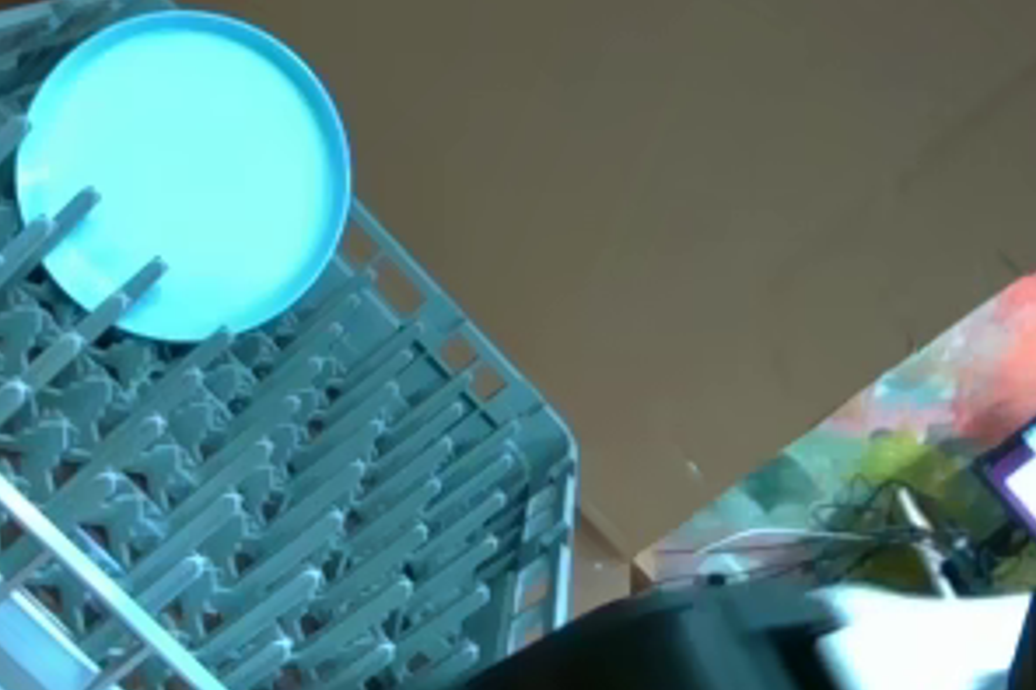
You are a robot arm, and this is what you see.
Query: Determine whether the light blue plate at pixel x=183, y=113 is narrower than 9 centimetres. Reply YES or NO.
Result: NO
